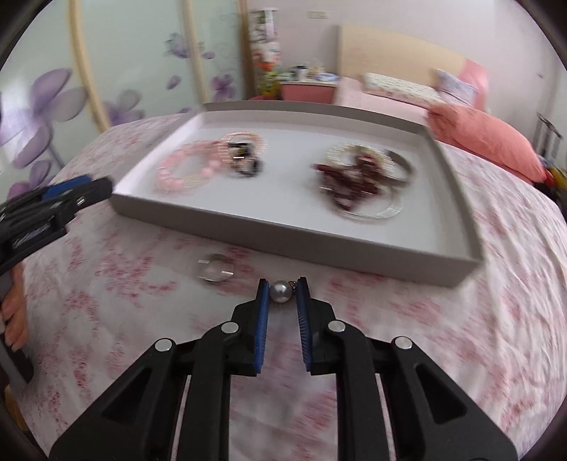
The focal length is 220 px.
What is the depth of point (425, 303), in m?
0.114
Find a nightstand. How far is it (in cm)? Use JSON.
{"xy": [308, 90], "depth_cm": 151.5}
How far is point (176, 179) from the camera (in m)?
0.188
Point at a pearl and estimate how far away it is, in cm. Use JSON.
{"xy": [280, 290], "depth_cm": 12.0}
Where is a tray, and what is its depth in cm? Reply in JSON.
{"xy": [278, 212], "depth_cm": 16.8}
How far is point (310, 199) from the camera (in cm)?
17.5
